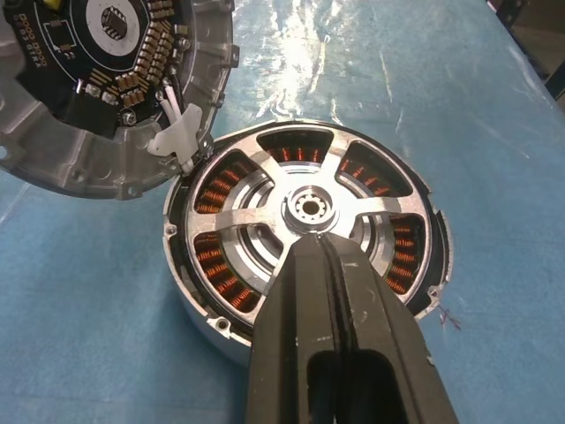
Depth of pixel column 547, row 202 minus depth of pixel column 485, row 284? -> 0.04 m
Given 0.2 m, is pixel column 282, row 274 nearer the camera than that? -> Yes
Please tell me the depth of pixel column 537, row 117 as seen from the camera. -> 0.25 m
